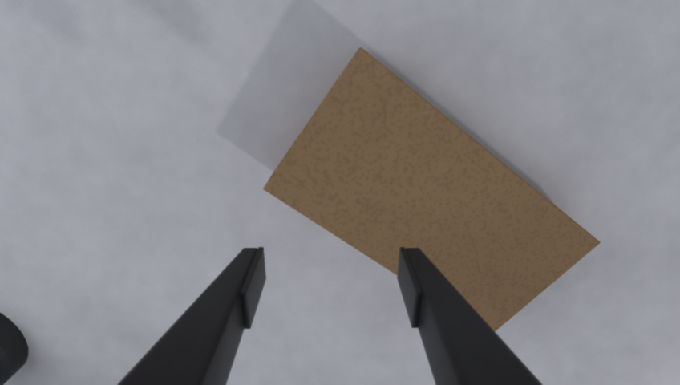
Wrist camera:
Operator: I want to know how far the box @ (x=424, y=193) is from the camera.
Robot: Around 7.6 in
Operator: Give the depth of pixel (x=42, y=22) relative to the camera.
Robot: Around 7.6 in
Operator: Estimate depth: pixel (x=111, y=82).
Robot: Around 8.0 in
Operator: how far apart pixel (x=472, y=44) and the box @ (x=424, y=193)
Robot: Around 3.7 in
Operator: Please tell me the depth of pixel (x=608, y=135) as seen from the camera.
Robot: Around 8.5 in
Operator: Quick one: depth of pixel (x=422, y=206)?
Robot: Around 7.8 in
Operator: How far from the camera would you say pixel (x=472, y=44) is?
Robot: Around 7.7 in
